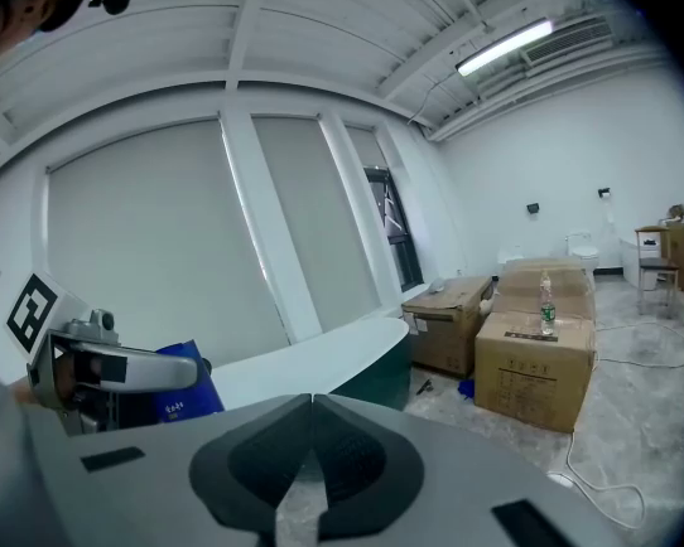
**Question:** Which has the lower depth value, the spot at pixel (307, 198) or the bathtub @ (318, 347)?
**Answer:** The bathtub @ (318, 347).

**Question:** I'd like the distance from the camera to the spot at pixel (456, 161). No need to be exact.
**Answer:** 2.8 meters.

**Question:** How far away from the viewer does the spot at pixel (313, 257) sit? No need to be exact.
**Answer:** 1.5 meters.

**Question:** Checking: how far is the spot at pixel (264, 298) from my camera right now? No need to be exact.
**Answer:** 1.3 meters.

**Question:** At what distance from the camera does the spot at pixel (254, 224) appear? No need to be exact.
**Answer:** 1.2 meters.

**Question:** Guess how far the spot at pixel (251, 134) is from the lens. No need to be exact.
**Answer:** 1.2 meters.

